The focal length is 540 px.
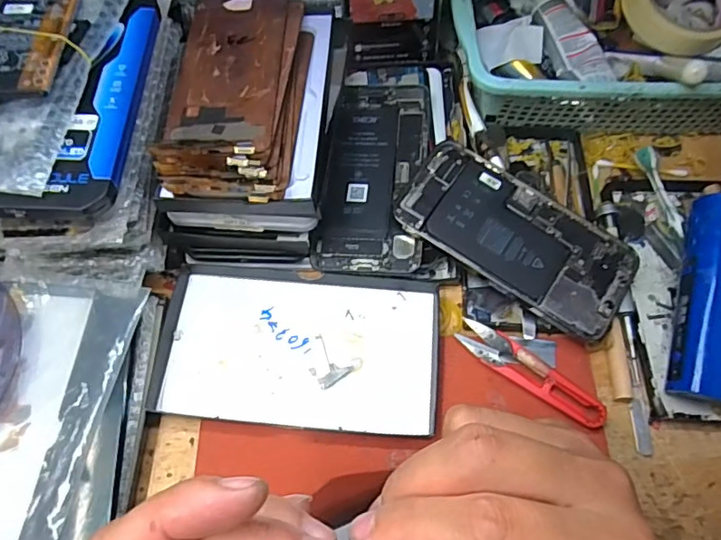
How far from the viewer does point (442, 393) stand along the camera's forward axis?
35.1 centimetres

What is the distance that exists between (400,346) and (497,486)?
188 mm

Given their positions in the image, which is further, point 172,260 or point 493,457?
point 172,260

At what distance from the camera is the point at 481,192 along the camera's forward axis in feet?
1.218

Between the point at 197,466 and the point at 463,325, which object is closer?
the point at 197,466

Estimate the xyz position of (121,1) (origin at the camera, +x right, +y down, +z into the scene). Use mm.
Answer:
(-142, -160, 320)

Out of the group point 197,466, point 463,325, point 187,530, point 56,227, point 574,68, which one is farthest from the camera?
point 574,68

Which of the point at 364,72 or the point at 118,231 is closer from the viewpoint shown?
the point at 118,231

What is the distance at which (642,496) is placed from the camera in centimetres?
32.6

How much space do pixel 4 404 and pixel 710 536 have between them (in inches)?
16.54

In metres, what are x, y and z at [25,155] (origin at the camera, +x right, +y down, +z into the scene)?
(-0.169, -0.058, 0.271)

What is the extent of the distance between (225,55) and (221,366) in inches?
8.21

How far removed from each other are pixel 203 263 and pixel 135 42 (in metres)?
0.146

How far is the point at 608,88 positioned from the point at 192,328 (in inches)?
13.04

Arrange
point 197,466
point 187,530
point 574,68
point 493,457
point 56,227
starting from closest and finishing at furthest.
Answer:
point 187,530 < point 493,457 < point 56,227 < point 197,466 < point 574,68

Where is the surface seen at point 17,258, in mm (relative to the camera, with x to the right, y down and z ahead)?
(-222, -7, 347)

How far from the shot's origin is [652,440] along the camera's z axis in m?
0.340

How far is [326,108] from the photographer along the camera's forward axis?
0.355 metres

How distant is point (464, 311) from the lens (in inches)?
14.71

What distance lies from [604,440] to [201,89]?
340 millimetres

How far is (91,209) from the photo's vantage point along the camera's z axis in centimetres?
28.1

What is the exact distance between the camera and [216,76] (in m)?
0.354

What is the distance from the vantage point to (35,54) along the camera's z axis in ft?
0.916
